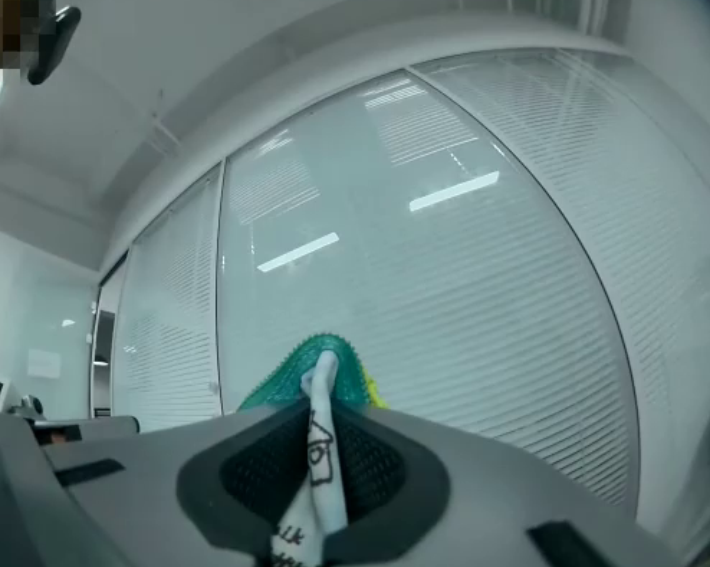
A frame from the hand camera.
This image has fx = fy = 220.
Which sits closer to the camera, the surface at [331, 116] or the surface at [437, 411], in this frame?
The surface at [437, 411]

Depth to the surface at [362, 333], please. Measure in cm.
52.7 cm

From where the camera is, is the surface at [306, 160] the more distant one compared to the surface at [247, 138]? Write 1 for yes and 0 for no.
0

